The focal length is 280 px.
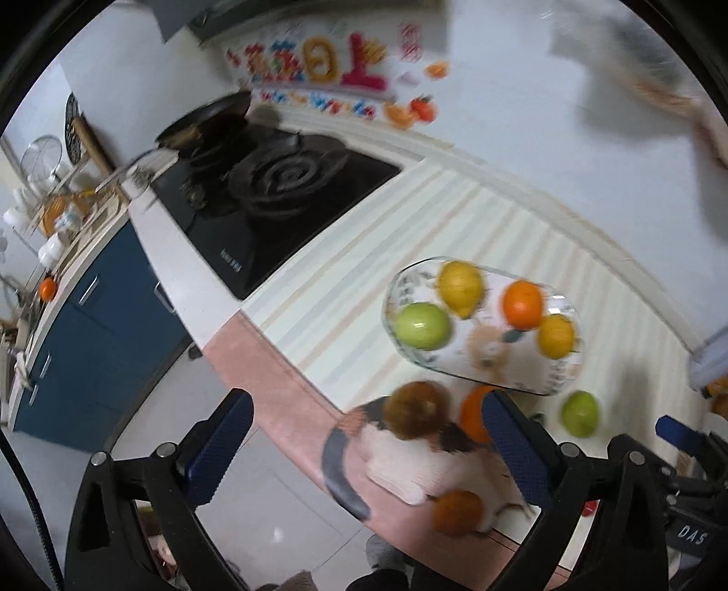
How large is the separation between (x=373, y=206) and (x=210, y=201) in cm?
37.6

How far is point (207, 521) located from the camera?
0.82 metres

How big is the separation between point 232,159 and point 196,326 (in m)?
0.49

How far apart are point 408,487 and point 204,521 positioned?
1.22 m

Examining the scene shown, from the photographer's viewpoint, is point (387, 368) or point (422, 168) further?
point (422, 168)

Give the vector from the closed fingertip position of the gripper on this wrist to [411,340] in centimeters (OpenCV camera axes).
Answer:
(4.9, -0.1, 16.8)

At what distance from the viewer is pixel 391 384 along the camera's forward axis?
324 mm

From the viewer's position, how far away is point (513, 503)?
0.24m

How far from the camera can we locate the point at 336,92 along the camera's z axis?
52.3cm

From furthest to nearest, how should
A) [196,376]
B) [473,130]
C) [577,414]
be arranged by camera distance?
[196,376], [473,130], [577,414]

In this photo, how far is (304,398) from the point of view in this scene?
32.4cm

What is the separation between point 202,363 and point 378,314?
46.67 inches

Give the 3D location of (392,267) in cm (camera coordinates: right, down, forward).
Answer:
(3.8, -6.0, 40.2)

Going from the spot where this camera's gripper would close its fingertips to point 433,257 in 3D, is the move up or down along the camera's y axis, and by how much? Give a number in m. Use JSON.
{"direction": "up", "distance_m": 0.105}

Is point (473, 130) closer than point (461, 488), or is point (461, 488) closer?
point (461, 488)

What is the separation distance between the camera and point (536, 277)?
375 mm

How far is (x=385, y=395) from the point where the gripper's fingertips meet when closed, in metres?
0.20

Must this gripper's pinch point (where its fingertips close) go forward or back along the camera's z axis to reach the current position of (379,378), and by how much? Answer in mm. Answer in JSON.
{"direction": "forward", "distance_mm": 199}

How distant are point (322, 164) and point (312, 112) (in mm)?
302

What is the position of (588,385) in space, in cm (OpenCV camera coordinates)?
(31.5, 10.7, 29.0)

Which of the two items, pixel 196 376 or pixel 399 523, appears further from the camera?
pixel 196 376

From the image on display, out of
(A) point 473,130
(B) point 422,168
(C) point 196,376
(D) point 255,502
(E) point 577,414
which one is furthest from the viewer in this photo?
(C) point 196,376

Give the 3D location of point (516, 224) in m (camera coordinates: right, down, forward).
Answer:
(0.265, -0.150, 0.427)

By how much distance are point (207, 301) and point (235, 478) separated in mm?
951

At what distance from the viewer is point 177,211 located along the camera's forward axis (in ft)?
1.75

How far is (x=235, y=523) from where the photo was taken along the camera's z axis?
82.8 cm

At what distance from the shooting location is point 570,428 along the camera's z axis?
24.5 centimetres
